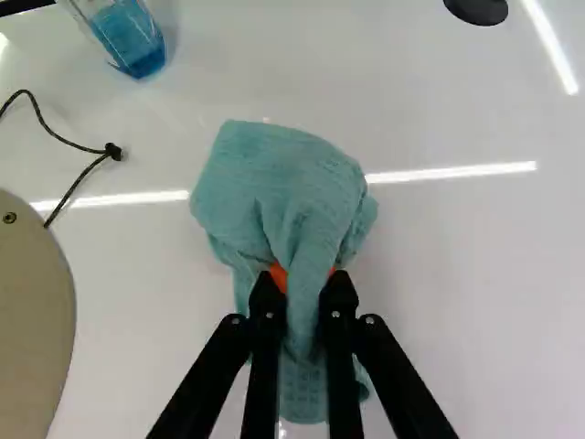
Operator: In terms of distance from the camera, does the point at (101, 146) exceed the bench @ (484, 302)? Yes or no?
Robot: yes
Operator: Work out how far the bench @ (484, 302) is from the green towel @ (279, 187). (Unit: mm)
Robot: The Euclidean distance from the bench @ (484, 302) to the green towel @ (279, 187) measures 211 mm.
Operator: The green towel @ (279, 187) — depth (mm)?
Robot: The camera sees the green towel @ (279, 187) at a depth of 154 mm.
